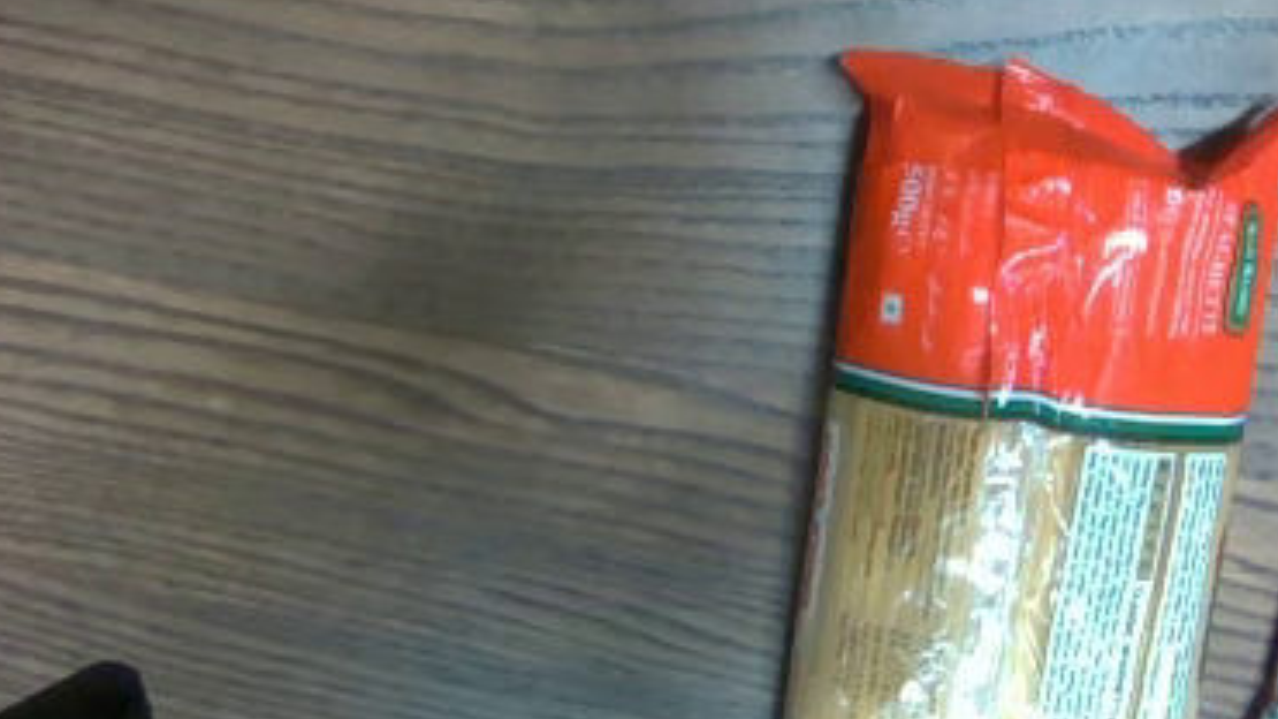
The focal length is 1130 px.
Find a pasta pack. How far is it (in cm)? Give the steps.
Pixel: (1037, 537)
Edges: (815, 500), (1224, 543)
Size in the image = √((1224 - 815)² + (543 - 500)²) = 411 px
True size ≈ 8.1 cm
Depth = focal length · true size / size in the image = 1130 · 8.1 / 411 = 22.3 cm
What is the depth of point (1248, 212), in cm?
20.9
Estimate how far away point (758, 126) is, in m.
0.240
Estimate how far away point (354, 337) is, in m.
0.248
